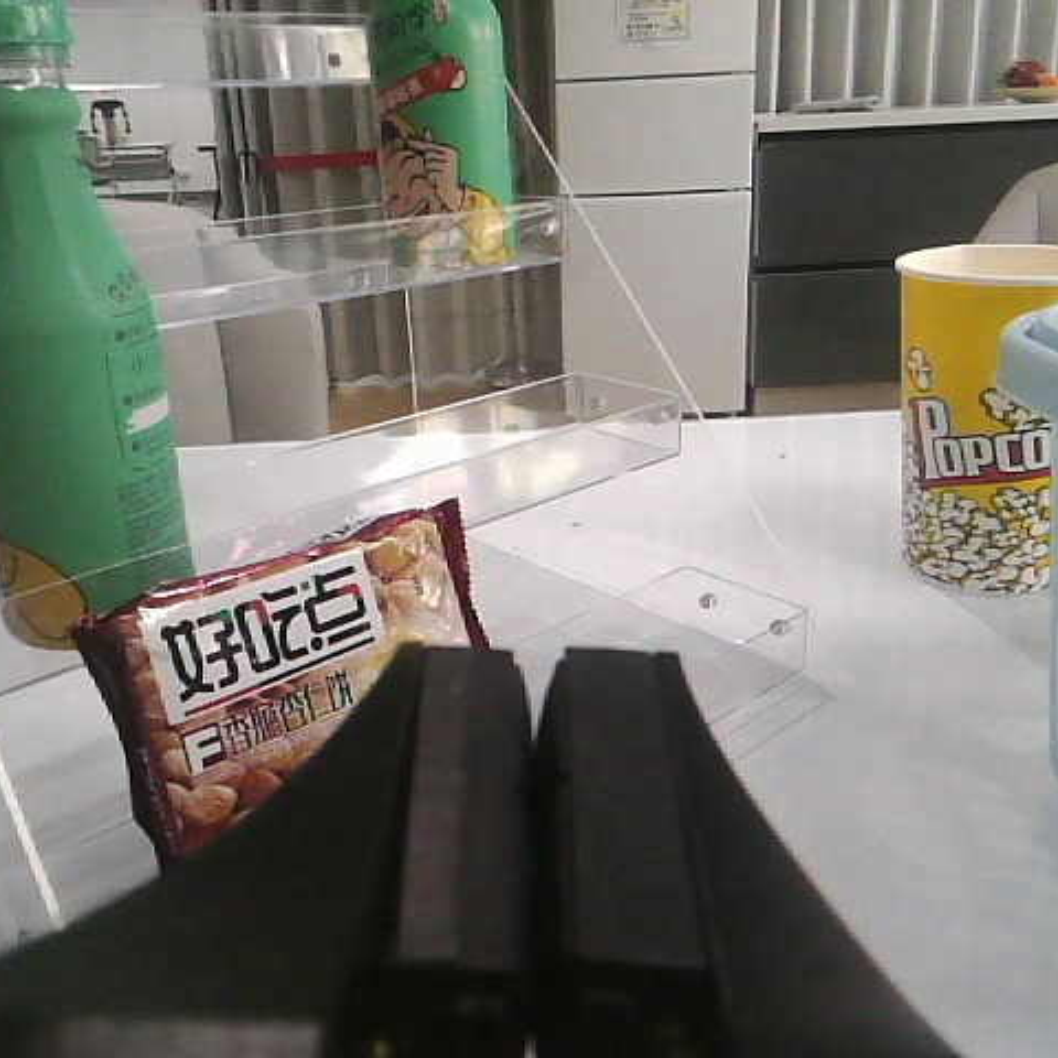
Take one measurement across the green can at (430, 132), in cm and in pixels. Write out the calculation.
True size ≈ 6.3 cm
Edge pixels: (379, 137), (506, 126)
Size in the image = √((506 − 379)² + (137 − 126)²) = 127 px
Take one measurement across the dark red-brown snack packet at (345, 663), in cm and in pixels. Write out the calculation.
True size ≈ 13.3 cm
Edge pixels: (122, 738), (477, 619)
Size in the image = √((477 − 122)² + (738 − 619)²) = 374 px
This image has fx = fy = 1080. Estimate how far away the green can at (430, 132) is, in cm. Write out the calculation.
Depth = focal length × true size ÷ size in the image = 1080 × 6.3 ÷ 127 = 53.6 cm
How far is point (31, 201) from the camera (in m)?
0.336
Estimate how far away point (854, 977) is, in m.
0.069
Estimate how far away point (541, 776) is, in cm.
9.6
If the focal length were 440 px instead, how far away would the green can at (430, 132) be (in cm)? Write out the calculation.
Depth = focal length × true size ÷ size in the image = 440 × 6.3 ÷ 127 = 21.8 cm
